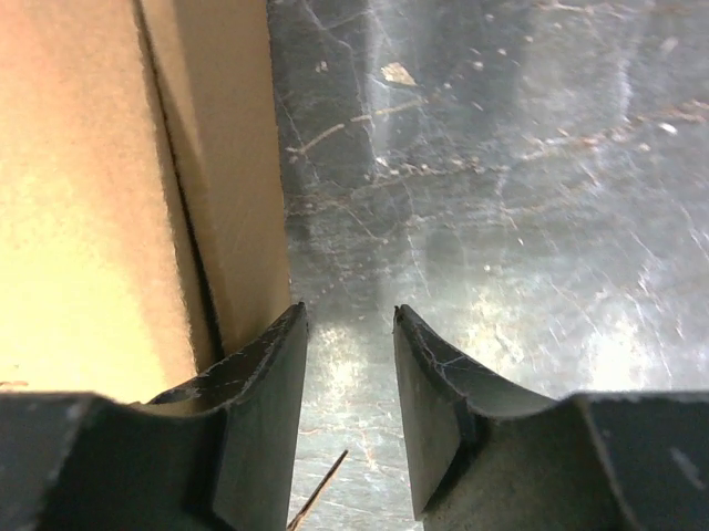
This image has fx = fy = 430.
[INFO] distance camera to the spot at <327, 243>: 16.5 centimeters
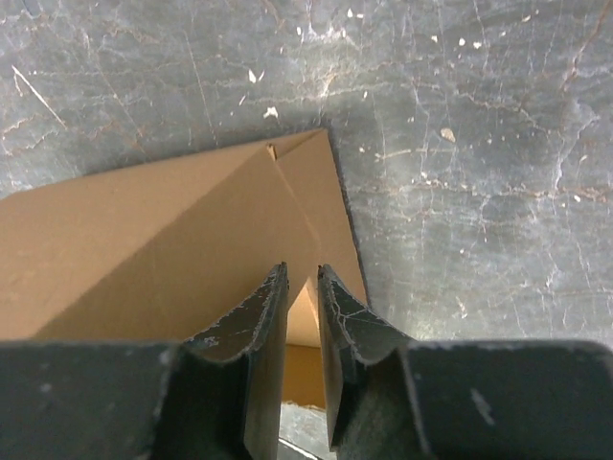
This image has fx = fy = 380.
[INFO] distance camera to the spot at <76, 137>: 33.2 centimeters
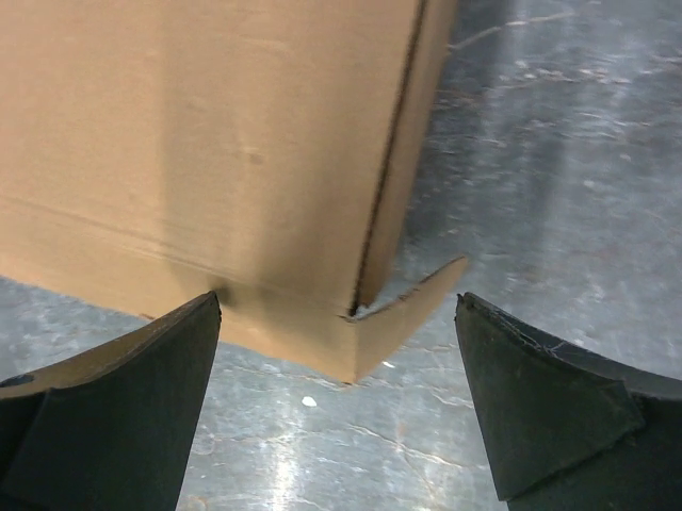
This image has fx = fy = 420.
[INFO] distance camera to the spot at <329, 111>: 11.6 centimeters
